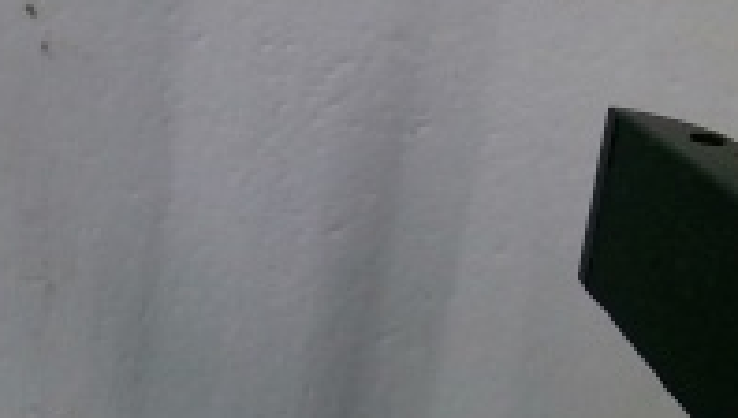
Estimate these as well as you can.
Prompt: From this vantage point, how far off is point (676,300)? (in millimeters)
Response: Close to 98 mm.

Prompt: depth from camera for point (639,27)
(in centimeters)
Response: 16.6 cm, roughly.

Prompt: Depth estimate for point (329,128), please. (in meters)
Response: That's 0.163 m.

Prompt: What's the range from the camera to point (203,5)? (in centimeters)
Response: Maybe 15.5 cm.

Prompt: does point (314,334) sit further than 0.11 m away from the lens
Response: Yes.

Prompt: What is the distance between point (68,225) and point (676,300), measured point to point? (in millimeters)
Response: About 115 mm.

